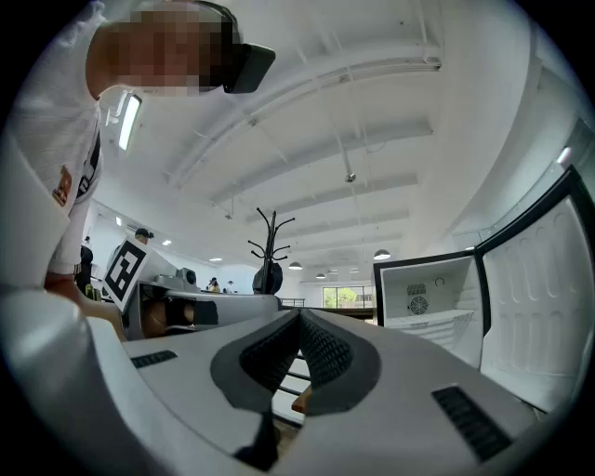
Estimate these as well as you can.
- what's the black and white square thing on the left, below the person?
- It's a panel with a blocky black and white marker pattern, like a fiducial tag.
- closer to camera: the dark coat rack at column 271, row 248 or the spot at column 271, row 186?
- The dark coat rack at column 271, row 248
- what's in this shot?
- A fisheye wrist-camera view of a bright white indoor space, with dark textured gripper fingers in front, a person in a white top leaning in on the left, a coat stand in the middle and an open fridge-like unit on the right.
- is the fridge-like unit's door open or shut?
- wide open
